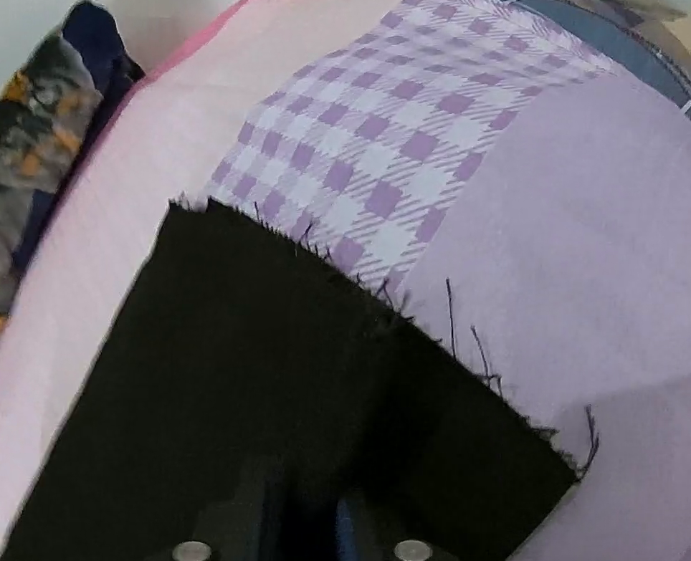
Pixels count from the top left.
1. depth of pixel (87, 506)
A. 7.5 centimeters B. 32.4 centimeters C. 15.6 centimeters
C
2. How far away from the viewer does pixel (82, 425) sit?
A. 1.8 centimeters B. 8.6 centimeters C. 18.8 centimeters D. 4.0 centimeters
C
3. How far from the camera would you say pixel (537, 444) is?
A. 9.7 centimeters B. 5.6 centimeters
A
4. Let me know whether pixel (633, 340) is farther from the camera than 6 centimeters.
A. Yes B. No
A
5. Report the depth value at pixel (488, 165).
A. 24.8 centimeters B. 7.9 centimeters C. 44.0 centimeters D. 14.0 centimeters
D
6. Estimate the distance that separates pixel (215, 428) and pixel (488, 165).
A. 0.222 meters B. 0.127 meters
B
